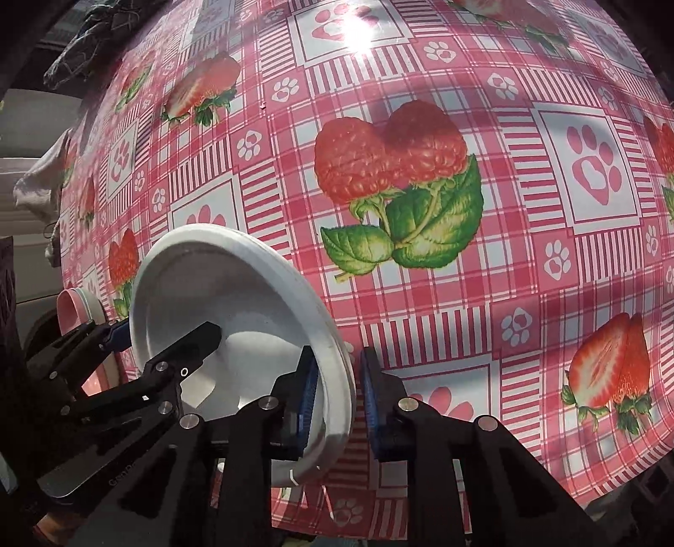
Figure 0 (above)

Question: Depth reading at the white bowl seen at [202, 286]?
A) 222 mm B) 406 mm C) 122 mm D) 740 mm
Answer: C

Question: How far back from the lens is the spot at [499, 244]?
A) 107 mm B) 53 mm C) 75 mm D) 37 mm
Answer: A

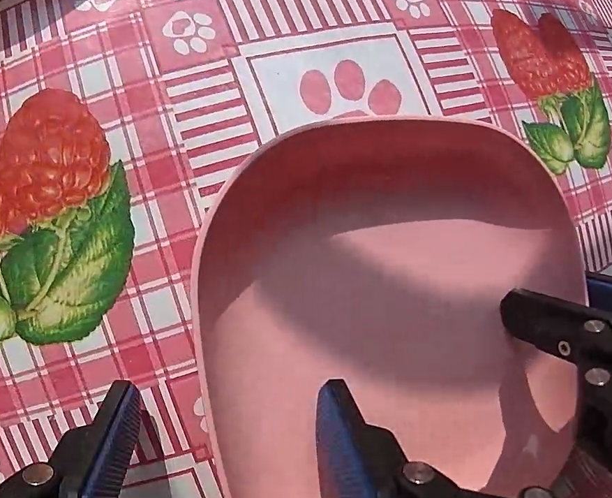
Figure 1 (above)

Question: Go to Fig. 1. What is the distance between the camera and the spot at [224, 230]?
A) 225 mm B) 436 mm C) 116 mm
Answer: C

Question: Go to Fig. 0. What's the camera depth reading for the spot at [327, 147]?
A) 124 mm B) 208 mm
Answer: A

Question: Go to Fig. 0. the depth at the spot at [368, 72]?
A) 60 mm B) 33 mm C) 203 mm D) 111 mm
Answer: D

